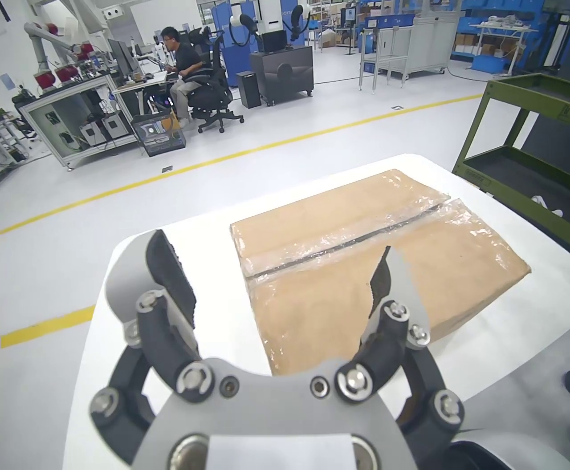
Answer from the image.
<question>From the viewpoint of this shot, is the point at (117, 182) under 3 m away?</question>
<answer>Yep.</answer>
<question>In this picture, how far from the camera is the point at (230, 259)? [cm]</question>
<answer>50.2</answer>
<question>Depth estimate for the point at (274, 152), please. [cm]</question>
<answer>219.3</answer>
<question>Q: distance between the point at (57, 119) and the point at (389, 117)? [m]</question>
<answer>4.038</answer>
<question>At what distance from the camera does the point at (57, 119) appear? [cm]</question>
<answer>236.7</answer>
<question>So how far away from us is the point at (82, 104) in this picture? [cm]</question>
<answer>255.3</answer>
